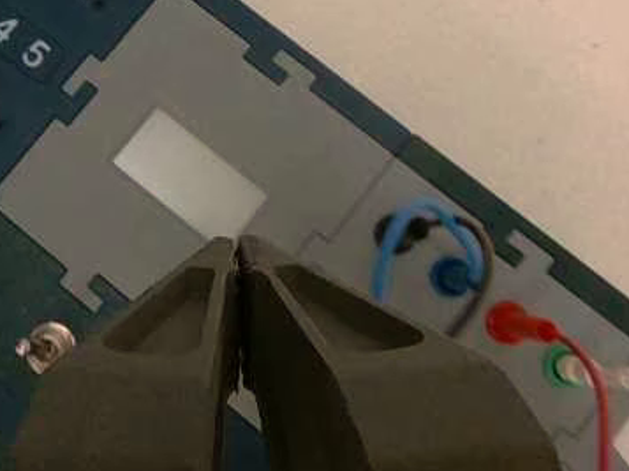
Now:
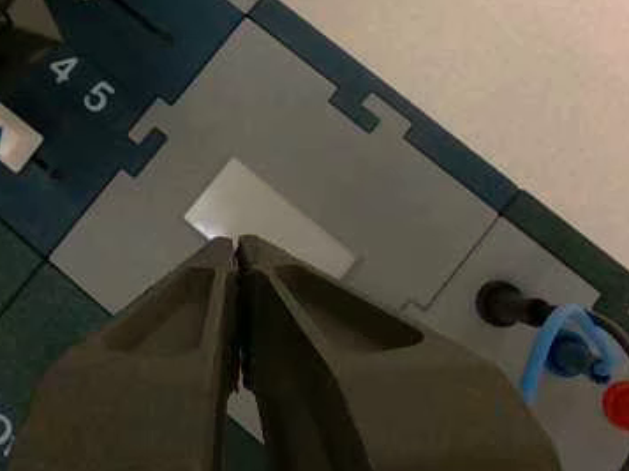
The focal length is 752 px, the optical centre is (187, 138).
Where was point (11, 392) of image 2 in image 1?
out of view
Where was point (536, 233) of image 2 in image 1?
[426, 172]
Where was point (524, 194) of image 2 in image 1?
[417, 139]
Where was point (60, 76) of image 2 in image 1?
[1, 36]
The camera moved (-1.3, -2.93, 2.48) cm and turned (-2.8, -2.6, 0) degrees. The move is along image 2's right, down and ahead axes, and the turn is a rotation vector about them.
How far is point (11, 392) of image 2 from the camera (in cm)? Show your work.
Same point in image 1: out of view, so can't triangulate
Depth ≈ 23.1 cm
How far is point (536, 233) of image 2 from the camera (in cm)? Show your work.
Same point in image 1: (426, 172)
Lens distortion: small
Without the rotation = (426, 172) rotated by (2.8, 2.6, 0) degrees = (464, 135)
Disparity in y = 135 - 233 = -98 px
Pixels from centre = 135 - 138 = -3 px
Depth = (focal length · move down - pixels from centre · move ahead) / disparity = (752 · (-2.93) - (-3) · 2.48) / (-98) = (-2203.36 - (-7.44)) / (-98) = -2195.92 / (-98) = 22.4 cm
